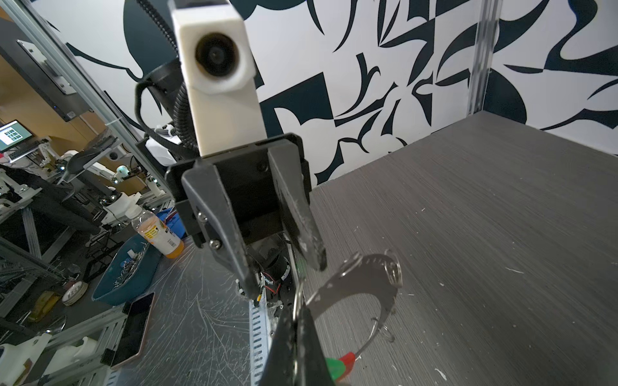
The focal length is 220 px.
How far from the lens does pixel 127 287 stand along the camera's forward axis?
0.61 meters

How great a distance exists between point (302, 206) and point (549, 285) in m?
0.48

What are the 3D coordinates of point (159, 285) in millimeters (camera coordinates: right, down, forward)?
(-408, 256, 657)

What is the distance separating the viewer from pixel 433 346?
0.34 meters

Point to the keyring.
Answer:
(348, 358)

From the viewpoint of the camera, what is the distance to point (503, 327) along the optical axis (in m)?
0.33

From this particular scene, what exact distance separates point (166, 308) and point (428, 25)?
1.02m

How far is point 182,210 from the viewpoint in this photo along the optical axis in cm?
15.7

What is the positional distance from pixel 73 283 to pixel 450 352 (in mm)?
3153

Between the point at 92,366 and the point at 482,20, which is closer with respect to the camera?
the point at 92,366

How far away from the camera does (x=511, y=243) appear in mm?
405

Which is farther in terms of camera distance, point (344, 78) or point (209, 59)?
point (344, 78)

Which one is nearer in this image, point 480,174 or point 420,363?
point 420,363

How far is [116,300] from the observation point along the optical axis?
0.62 meters

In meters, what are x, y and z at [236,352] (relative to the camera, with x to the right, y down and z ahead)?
(-0.118, 0.299, 0.440)

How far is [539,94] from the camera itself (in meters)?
0.57

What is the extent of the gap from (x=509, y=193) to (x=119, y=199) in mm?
1454

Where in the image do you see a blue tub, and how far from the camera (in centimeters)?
(115,293), 60.6 centimeters

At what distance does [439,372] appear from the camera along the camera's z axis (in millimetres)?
320
